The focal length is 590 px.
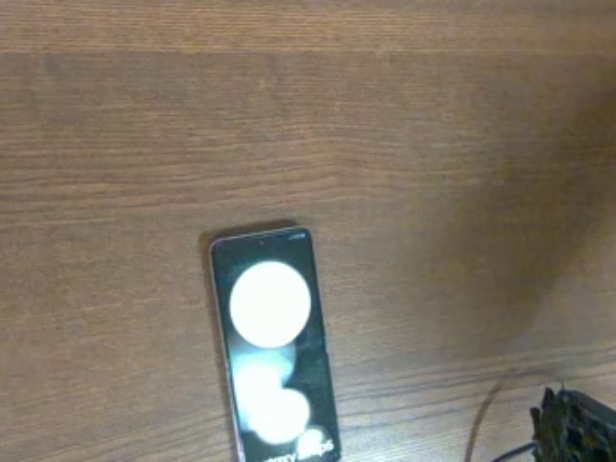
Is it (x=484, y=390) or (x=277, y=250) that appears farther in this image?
(x=484, y=390)

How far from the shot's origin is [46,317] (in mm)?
345

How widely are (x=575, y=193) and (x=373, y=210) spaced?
7.61 inches

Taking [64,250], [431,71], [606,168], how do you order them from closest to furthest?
[64,250], [431,71], [606,168]

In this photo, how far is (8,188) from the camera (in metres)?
0.338

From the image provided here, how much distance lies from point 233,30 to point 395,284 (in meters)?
0.213

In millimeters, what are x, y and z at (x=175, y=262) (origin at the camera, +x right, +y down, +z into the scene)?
(-85, 20, 376)

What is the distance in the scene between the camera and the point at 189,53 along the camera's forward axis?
381 millimetres

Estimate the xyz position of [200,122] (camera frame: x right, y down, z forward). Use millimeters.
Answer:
(-71, -71, 383)

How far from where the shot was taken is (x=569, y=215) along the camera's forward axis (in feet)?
1.656

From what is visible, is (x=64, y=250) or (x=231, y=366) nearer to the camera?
(x=64, y=250)

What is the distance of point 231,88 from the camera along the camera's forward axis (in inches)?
15.43

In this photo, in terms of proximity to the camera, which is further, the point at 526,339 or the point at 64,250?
the point at 526,339

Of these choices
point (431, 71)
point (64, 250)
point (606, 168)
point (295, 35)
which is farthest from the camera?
point (606, 168)

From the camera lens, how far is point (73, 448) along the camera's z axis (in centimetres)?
35.0

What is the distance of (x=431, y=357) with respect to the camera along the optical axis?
44.9cm

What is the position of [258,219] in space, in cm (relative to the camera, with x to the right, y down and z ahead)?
(-3.3, -0.8, 39.8)

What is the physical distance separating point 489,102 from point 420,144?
0.075 meters

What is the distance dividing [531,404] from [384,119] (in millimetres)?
257

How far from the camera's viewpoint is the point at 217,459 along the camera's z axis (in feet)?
1.262

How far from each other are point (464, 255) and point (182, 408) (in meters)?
0.237

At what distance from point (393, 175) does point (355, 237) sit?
0.056 meters

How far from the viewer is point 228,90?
0.391m
